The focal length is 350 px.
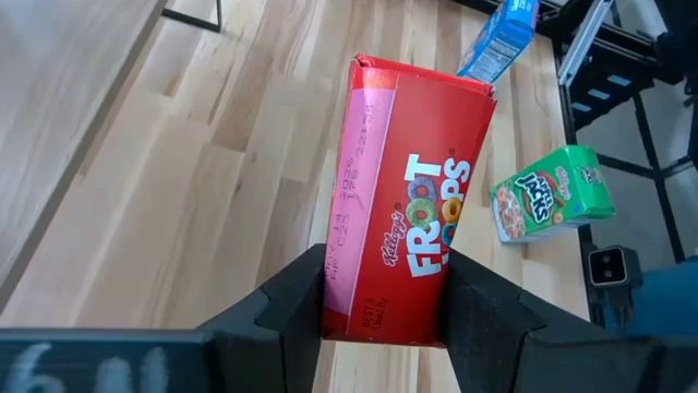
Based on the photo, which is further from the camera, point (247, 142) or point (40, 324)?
point (247, 142)

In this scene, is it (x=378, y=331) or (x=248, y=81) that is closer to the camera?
(x=378, y=331)

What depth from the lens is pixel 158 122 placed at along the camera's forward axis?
1.224 feet

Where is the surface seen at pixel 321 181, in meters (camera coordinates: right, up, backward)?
(-0.034, 0.020, -0.402)

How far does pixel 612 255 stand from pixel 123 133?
574mm

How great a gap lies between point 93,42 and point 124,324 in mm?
224

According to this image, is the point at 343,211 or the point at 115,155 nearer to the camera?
the point at 343,211

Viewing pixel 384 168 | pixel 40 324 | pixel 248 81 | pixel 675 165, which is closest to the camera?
pixel 384 168

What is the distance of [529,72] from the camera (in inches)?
23.02

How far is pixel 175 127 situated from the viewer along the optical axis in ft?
1.235

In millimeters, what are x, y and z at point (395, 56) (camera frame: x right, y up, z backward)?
(64, 207, -509)

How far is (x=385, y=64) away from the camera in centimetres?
8.5

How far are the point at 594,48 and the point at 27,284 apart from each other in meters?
0.877

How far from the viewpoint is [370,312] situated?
0.083 metres

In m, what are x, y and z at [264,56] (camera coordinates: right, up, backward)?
(-0.109, 0.180, -0.444)

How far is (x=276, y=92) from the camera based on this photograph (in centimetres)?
42.8

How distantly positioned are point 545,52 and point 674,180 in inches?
81.87

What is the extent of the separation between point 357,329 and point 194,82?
402 mm

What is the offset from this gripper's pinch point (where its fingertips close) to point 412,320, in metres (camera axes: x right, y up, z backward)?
(0.005, -0.010, 0.024)

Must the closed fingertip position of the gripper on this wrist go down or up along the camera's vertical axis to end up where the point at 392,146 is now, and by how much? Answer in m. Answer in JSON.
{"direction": "up", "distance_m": 0.031}

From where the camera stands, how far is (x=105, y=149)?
1.142ft

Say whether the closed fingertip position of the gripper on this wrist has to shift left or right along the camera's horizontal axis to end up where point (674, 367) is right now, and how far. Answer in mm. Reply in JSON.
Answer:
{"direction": "right", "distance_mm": 23}

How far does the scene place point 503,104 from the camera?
1.764 ft

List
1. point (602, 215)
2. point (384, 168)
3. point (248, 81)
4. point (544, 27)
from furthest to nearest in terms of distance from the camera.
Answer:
1. point (544, 27)
2. point (248, 81)
3. point (602, 215)
4. point (384, 168)

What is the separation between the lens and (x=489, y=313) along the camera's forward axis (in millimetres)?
69

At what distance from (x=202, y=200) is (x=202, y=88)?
0.136 m

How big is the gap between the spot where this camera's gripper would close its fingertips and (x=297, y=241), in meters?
0.269
